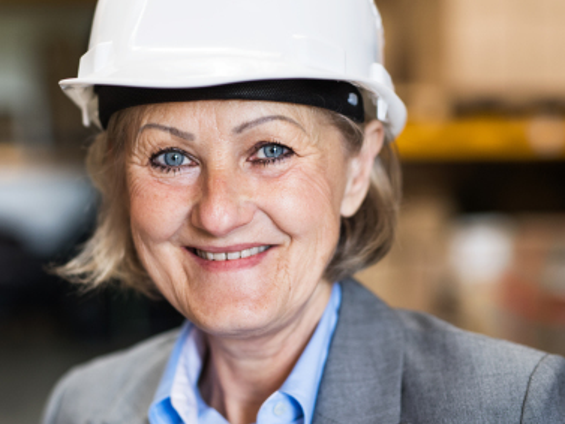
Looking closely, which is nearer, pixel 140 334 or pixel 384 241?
pixel 384 241

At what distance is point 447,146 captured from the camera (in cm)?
321

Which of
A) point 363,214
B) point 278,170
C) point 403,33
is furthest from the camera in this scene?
point 403,33

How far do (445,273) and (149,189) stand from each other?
2443mm

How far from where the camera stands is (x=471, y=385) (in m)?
1.08

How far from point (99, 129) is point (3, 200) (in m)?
5.72

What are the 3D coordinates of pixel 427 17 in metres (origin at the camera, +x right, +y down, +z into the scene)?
(0.69, -0.93, 3.55)

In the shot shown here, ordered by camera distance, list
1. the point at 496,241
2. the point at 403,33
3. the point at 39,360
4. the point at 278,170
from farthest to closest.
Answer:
the point at 39,360 > the point at 403,33 > the point at 496,241 > the point at 278,170

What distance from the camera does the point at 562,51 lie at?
10.8ft

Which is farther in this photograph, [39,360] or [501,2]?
[39,360]

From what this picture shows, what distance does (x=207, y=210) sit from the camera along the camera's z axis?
1.07m

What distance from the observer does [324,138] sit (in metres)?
1.15

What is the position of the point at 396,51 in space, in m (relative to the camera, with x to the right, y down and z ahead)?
(0.63, -0.90, 4.14)

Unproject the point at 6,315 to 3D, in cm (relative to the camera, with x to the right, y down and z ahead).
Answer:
(-236, 89, 599)

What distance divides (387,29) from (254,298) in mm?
3460

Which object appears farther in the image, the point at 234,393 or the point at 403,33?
the point at 403,33

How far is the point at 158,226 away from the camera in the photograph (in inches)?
44.5

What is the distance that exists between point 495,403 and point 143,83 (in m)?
0.68

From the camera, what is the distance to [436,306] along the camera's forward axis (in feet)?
11.1

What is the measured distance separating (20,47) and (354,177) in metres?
6.03

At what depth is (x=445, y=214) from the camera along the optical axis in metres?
3.67

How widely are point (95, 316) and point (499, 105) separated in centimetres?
370

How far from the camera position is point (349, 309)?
127cm
